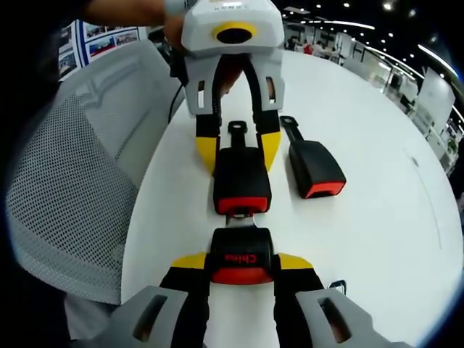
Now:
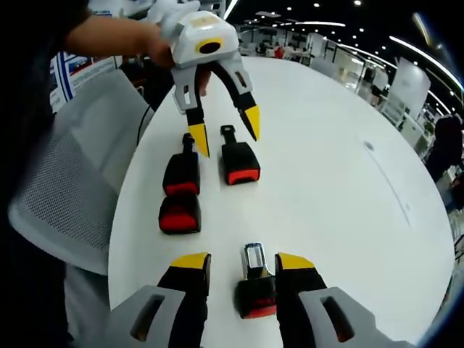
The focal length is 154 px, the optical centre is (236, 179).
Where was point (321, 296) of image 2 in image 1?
on the gripper
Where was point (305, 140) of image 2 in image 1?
[366, 148]
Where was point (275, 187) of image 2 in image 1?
[350, 204]
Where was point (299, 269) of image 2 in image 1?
on the gripper
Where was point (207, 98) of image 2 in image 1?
hidden
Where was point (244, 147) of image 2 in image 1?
[320, 150]
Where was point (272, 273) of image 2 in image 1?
hidden
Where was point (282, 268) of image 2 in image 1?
on the gripper
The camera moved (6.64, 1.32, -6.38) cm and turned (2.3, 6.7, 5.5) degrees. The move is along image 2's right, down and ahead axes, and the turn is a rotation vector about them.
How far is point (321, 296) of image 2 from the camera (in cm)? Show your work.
Match in image 1: it moves with the camera, so can't triangulate
Depth by eye ≈ 4.8 cm
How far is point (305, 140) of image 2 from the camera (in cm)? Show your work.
Match in image 1: (366, 148)
Lens distortion: too large to triangulate
Depth by eye ≈ 30.9 cm
